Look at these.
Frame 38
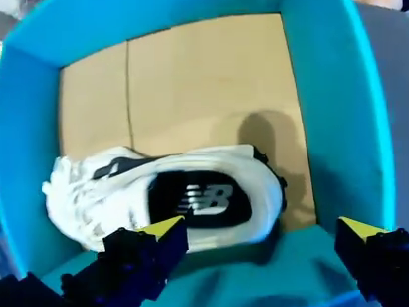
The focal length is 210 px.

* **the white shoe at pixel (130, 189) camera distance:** 14.1 cm
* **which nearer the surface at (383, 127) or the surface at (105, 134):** The surface at (383, 127)
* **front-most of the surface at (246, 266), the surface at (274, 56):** The surface at (246, 266)
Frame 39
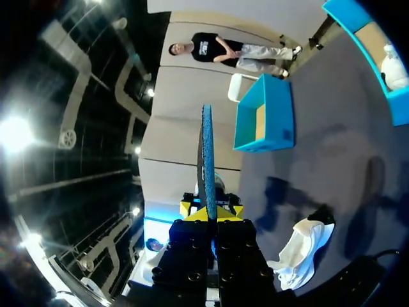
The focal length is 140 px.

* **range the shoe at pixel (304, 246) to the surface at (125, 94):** 552.7 cm
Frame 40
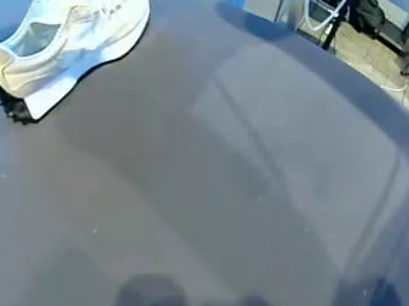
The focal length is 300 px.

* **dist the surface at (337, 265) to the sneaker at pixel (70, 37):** 42.3 cm
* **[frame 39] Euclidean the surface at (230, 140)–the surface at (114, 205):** 517.0 cm
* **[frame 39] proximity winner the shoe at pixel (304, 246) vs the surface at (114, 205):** The shoe at pixel (304, 246)
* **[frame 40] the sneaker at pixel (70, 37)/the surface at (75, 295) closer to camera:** The surface at (75, 295)
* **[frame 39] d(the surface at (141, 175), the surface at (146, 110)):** 458.5 cm
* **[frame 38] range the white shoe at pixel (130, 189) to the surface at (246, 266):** 13.2 cm
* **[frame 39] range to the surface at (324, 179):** 29.0 cm
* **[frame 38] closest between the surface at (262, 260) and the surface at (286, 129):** The surface at (262, 260)
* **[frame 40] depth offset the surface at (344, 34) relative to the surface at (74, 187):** 161.7 cm
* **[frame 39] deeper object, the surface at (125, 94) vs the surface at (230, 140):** The surface at (125, 94)
